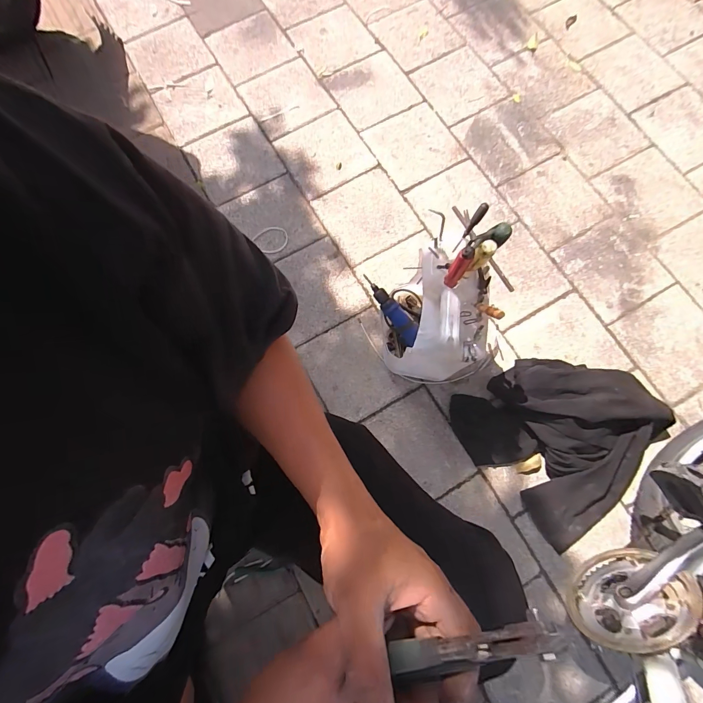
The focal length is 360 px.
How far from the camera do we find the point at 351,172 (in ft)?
3.476

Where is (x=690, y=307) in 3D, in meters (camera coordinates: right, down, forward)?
(0.893, -0.115, 0.938)

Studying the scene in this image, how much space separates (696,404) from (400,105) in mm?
1155

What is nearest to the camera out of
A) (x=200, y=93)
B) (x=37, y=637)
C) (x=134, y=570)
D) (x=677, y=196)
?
(x=37, y=637)

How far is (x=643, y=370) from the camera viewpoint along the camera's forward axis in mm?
896

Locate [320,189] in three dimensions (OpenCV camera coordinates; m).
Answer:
(-0.091, -0.481, 1.059)

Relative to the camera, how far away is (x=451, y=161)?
1059 mm

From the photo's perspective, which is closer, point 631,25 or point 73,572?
point 73,572

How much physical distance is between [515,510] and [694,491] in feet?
1.254

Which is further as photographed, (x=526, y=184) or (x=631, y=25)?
(x=631, y=25)

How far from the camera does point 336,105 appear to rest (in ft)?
3.666

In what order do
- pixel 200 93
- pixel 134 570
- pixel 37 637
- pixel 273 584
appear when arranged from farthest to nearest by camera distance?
pixel 200 93
pixel 273 584
pixel 134 570
pixel 37 637

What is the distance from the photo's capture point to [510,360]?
915mm

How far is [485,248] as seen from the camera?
0.544 m

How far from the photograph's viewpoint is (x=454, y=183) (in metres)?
1.042

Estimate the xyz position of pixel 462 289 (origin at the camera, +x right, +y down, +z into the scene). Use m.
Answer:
(0.196, -0.110, 0.628)

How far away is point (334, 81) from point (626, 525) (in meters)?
1.481

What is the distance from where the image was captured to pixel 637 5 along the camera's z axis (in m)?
1.183

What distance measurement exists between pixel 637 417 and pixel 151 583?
0.934 m

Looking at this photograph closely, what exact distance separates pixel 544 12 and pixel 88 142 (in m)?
1.614

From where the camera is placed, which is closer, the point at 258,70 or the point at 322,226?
the point at 322,226

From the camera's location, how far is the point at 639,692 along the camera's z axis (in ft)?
1.802

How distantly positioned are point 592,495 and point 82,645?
0.927 metres
